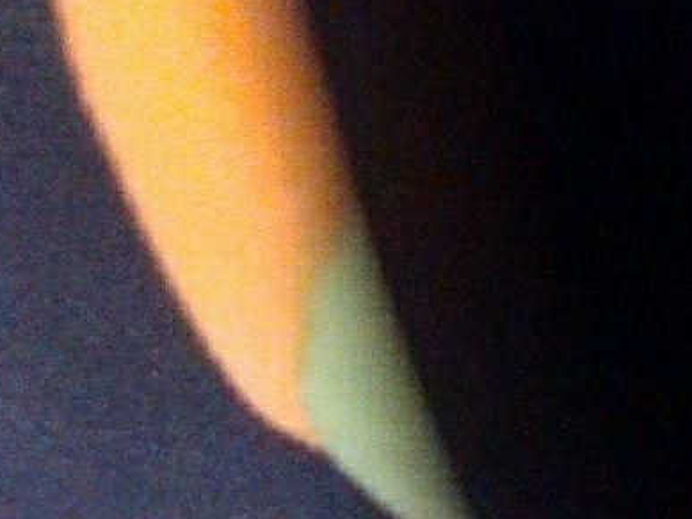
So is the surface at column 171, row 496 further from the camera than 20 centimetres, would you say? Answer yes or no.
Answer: no
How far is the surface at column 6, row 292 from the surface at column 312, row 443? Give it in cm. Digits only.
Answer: 3.7
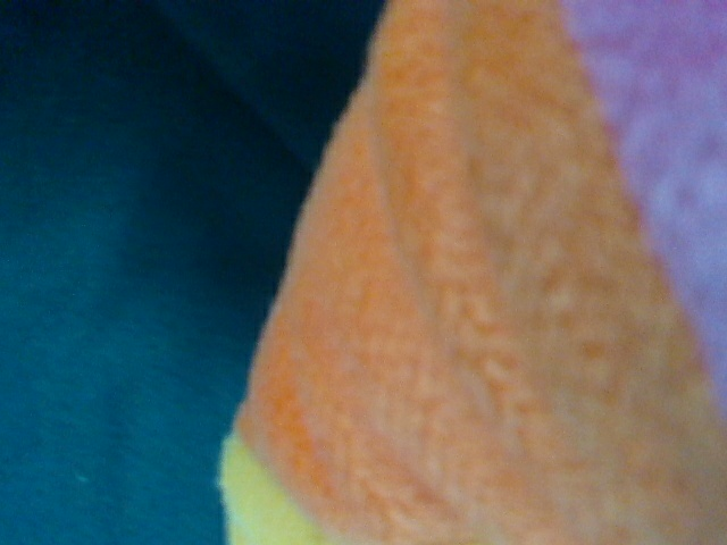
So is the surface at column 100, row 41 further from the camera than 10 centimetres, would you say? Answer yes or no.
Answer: yes
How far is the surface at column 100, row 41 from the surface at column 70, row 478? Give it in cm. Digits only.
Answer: 12.7
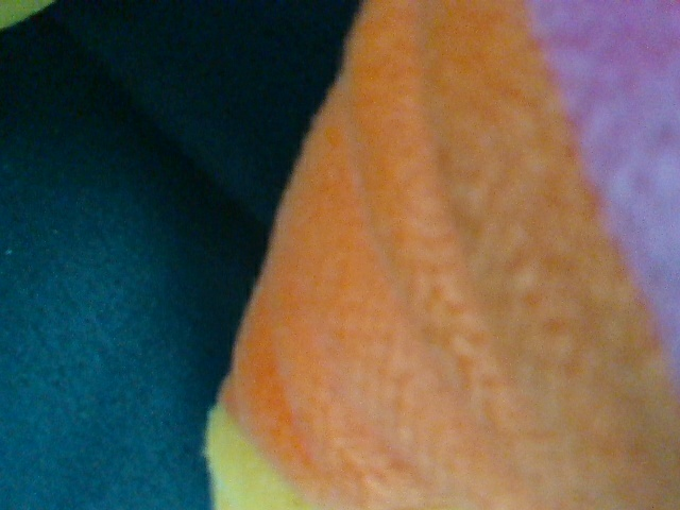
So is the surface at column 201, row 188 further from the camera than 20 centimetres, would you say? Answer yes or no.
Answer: no
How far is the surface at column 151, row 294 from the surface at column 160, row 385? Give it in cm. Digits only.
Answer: 1.9
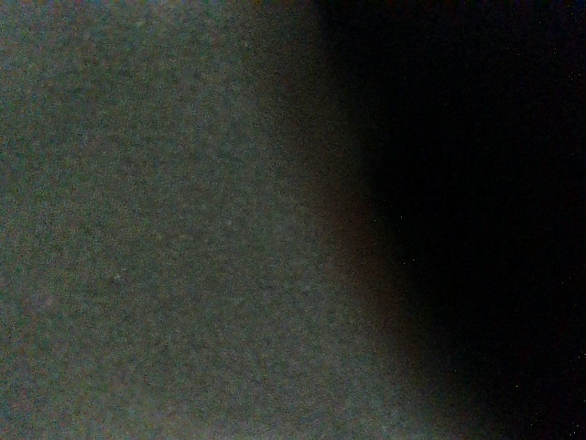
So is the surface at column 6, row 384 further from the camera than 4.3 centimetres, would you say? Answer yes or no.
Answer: yes
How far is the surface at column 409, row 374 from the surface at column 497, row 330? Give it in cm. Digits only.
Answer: 1.6
